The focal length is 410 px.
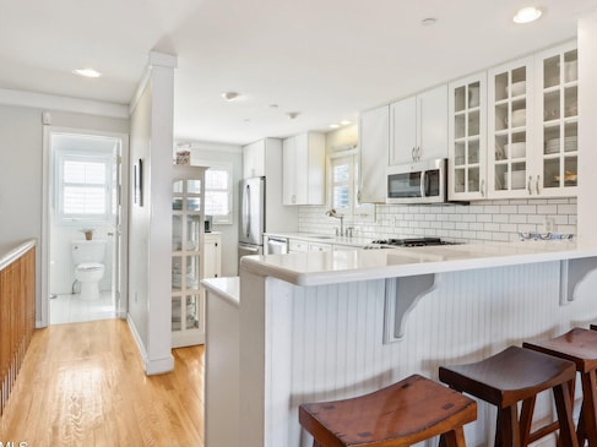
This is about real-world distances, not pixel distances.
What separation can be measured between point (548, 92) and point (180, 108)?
11.3 ft

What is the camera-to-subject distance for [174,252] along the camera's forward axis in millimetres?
3628

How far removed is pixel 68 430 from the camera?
2.24m

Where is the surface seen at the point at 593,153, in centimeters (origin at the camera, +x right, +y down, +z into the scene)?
(160, -38, 219)

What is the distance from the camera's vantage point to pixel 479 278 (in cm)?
170

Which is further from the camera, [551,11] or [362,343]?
[551,11]

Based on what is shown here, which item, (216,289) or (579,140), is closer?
(216,289)

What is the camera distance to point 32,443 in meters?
2.10

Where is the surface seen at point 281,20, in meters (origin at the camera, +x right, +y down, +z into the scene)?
(-0.10, -1.19, 2.33)

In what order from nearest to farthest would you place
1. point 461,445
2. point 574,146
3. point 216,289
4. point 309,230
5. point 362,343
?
1. point 461,445
2. point 362,343
3. point 216,289
4. point 574,146
5. point 309,230

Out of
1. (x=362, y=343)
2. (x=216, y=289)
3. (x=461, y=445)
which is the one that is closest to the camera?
(x=461, y=445)

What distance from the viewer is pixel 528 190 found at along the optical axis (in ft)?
9.16

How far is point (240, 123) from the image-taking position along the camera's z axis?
5081mm

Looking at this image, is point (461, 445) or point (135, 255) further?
point (135, 255)

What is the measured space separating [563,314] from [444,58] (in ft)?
6.09

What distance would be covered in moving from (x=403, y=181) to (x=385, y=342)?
2.58 meters

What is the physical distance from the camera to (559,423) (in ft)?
4.79

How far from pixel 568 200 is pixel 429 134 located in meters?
1.20

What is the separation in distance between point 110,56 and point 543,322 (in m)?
3.24

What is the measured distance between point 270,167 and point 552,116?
3993 mm

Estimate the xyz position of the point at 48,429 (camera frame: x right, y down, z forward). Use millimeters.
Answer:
(-1358, 1116, 2242)

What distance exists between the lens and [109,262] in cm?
643

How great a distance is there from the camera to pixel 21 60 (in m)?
3.09
